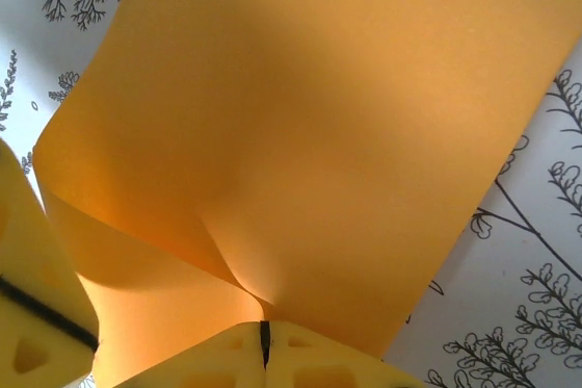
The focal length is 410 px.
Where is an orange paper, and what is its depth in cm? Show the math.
Pixel: (290, 123)
Endpoints: (35, 165), (500, 165)
Size in the image = 500 − 35 = 465 px
Real size ≈ 10.4 cm
Distance = focal length × real size / size in the image = 410 × 10.4 / 465 = 9.2 cm
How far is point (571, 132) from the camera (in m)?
0.073
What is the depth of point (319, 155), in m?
0.088
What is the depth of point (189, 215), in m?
0.100
